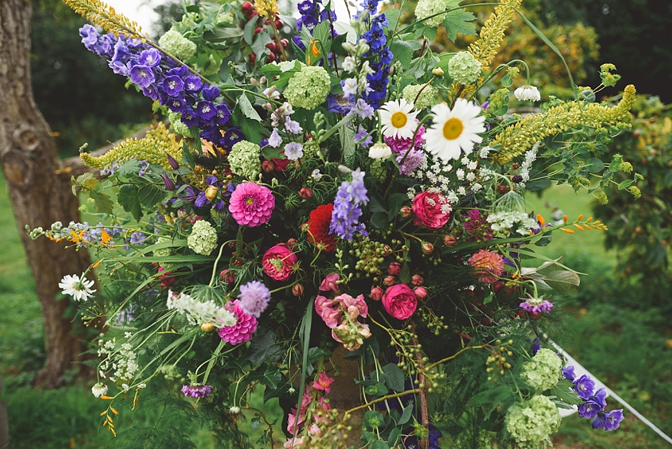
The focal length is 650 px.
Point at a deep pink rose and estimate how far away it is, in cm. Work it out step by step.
Location: (431, 210)
Edges: (413, 203), (449, 217)
Size in the image = √((449 − 413)² + (217 − 203)²) = 39 px
True size ≈ 5.2 cm
Depth = focal length × true size / size in the image = 650 × 5.2 / 39 = 86.7 cm
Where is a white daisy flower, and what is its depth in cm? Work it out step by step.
Location: (454, 129)
Edges: (431, 153), (477, 105)
Size in the image = √((477 − 431)² + (153 − 105)²) = 66 px
True size ≈ 7.9 cm
Depth = focal length × true size / size in the image = 650 × 7.9 / 66 = 77.8 cm
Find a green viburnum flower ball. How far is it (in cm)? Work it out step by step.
Location: (307, 87)
Edges: (289, 102), (327, 73)
Size in the image = √((327 − 289)² + (102 − 73)²) = 48 px
True size ≈ 6.4 cm
Depth = focal length × true size / size in the image = 650 × 6.4 / 48 = 86.7 cm
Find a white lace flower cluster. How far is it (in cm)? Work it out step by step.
Location: (200, 310)
Edges: (168, 299), (235, 322)
Size in the image = √((235 − 168)² + (322 − 299)²) = 71 px
True size ≈ 8.8 cm
Depth = focal length × true size / size in the image = 650 × 8.8 / 71 = 80.6 cm
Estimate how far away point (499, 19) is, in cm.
92.1
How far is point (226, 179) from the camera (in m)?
0.952
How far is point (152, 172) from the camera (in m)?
1.028
